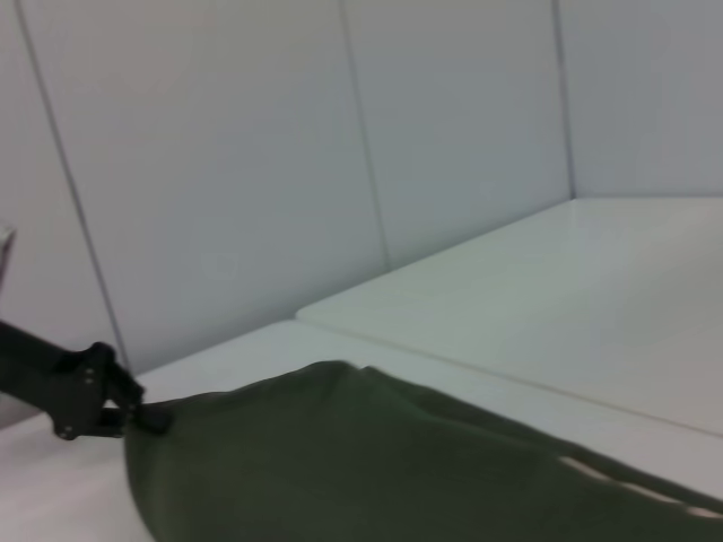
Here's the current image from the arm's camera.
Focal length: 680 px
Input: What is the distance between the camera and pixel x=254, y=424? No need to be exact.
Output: 22 in
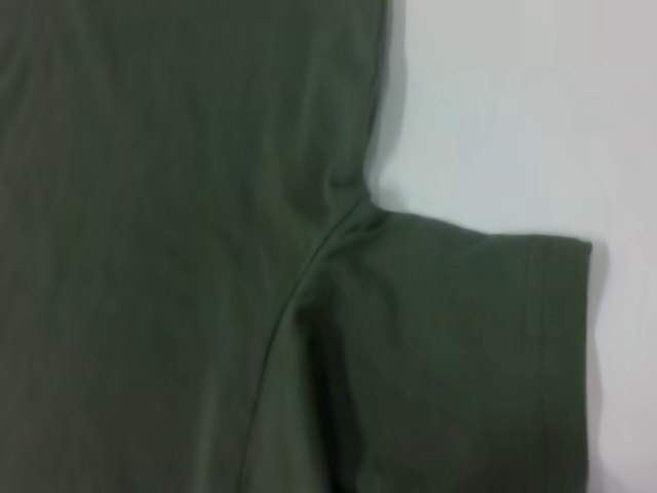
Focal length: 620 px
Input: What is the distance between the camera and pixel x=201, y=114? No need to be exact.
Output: 12 in
